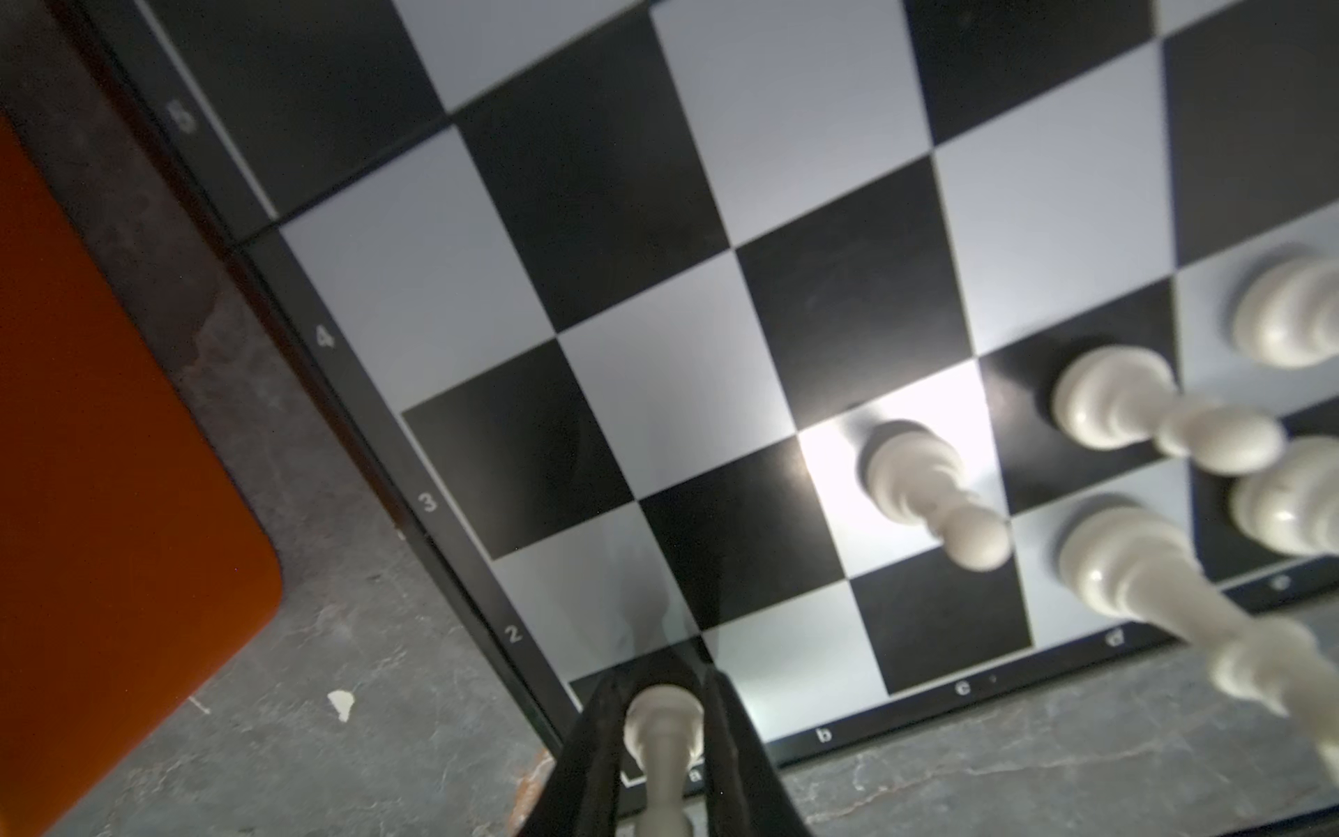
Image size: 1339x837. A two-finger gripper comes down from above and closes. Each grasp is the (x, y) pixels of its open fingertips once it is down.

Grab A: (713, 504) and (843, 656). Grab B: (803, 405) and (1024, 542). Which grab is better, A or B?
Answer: B

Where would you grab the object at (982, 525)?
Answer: [[845, 541], [999, 416]]

